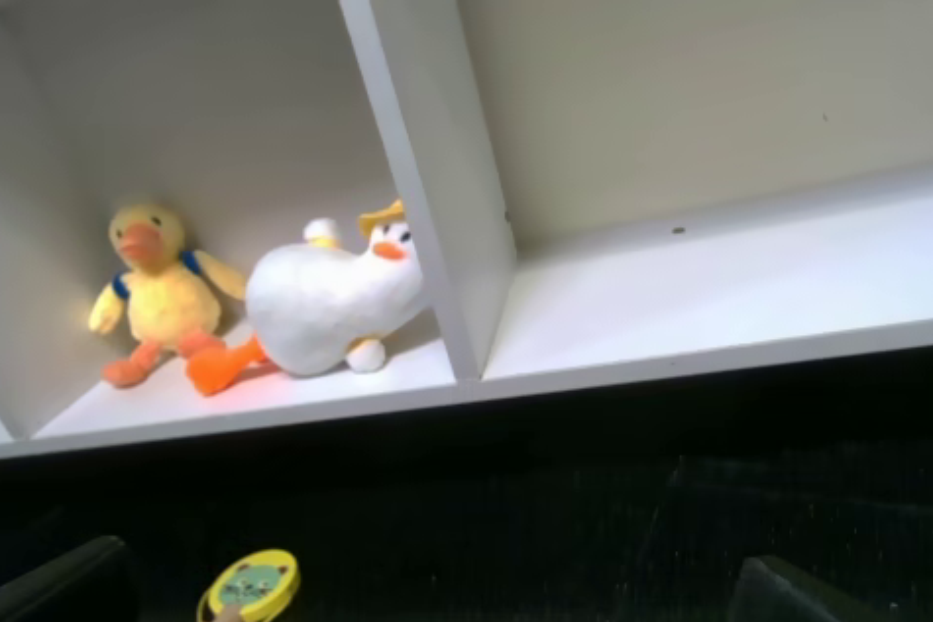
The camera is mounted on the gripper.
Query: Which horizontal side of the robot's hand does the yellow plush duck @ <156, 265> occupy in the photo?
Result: left
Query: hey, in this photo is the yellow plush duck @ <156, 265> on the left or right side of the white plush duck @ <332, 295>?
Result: left
